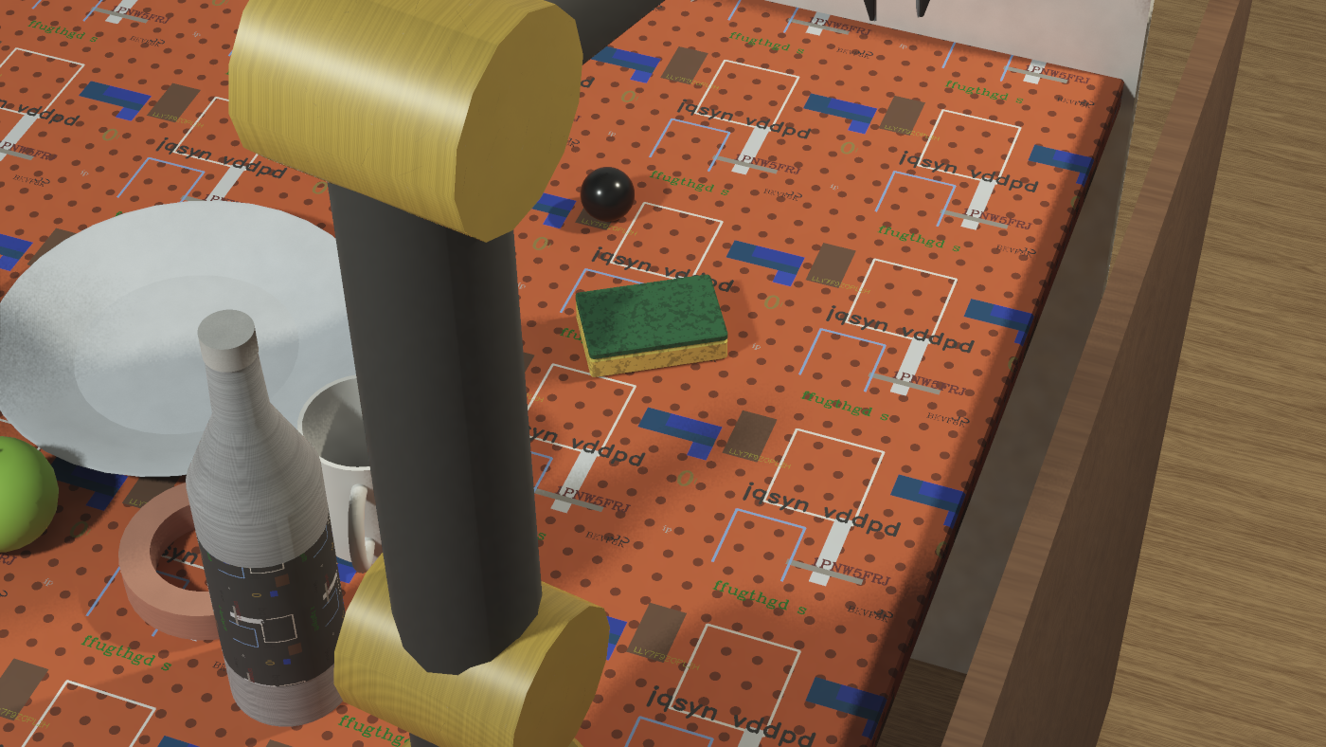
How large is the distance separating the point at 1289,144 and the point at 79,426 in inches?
73.00

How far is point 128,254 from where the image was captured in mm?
1764

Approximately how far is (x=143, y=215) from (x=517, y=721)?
0.673m

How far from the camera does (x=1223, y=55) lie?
1.695 metres

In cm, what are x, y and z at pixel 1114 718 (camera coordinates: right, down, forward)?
(44.9, 34.3, 245.1)

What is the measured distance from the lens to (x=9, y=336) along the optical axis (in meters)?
1.697

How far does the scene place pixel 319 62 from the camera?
988 mm

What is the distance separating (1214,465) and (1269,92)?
65.7 cm

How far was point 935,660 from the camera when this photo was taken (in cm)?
249.4

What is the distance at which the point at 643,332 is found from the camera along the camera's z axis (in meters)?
1.688

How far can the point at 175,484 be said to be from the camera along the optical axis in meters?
1.627

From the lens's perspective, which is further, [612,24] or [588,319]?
[588,319]

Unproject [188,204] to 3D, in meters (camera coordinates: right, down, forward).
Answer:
(-0.343, -0.122, 1.783)

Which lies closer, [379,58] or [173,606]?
[379,58]

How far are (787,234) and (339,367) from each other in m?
0.345

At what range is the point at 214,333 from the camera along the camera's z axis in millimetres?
1299

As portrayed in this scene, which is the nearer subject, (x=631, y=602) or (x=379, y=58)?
(x=379, y=58)

